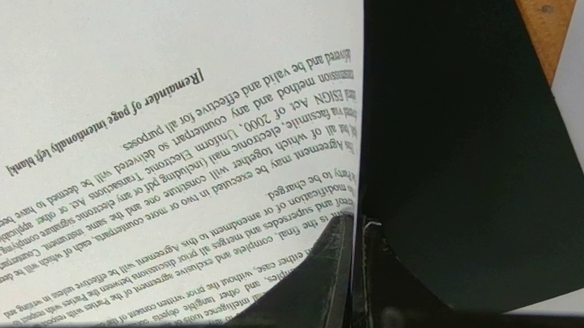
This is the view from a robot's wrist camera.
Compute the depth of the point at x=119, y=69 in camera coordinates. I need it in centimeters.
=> 14.1 cm.
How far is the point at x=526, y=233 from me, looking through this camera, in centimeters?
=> 14.0 cm.
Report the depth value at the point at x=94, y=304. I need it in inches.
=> 7.3 in.
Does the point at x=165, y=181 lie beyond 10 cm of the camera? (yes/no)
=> Yes.
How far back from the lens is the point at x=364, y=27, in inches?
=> 4.8 in.
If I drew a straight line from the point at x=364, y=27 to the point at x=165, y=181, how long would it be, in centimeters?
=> 7.2 cm.
